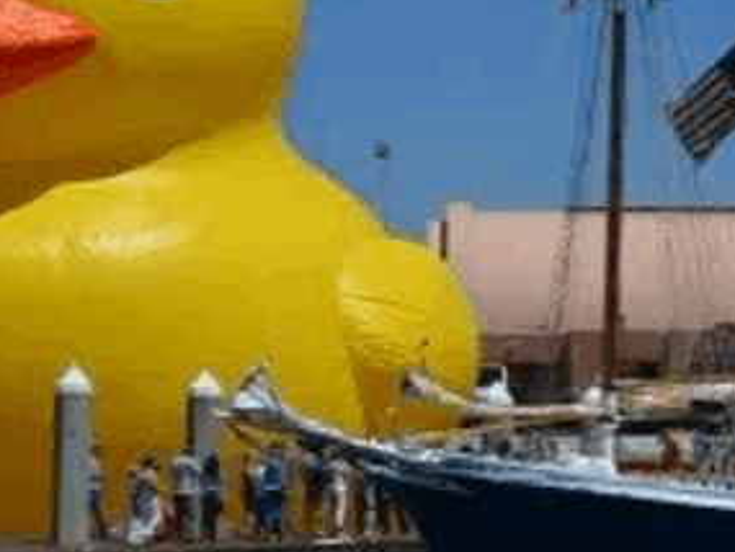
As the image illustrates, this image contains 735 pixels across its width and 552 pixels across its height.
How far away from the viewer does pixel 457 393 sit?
33795 mm

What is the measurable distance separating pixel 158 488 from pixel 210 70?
4695 millimetres

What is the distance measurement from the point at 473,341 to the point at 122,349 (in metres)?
4.92

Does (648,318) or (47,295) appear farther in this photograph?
(648,318)

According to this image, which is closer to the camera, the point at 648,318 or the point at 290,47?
the point at 290,47

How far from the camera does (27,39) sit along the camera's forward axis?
101 ft

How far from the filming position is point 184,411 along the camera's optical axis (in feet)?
104

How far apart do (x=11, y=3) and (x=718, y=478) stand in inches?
436

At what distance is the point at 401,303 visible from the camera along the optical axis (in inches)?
1272

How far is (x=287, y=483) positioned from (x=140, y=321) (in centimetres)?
330

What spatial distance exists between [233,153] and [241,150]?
13 centimetres

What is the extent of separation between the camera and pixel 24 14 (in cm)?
3098

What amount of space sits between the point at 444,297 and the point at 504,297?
35729mm

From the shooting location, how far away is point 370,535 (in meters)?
35.6

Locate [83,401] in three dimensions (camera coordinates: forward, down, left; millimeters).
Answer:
(29560, 1281, 2907)

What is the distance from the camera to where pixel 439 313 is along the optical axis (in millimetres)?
33053

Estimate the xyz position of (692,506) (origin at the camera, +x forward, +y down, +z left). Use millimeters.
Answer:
(34774, 2777, -3911)

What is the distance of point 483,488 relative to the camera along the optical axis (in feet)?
109

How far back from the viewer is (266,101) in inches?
1314

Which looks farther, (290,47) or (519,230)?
(519,230)

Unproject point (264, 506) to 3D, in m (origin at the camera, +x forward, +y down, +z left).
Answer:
(32.69, 2.61, 1.17)
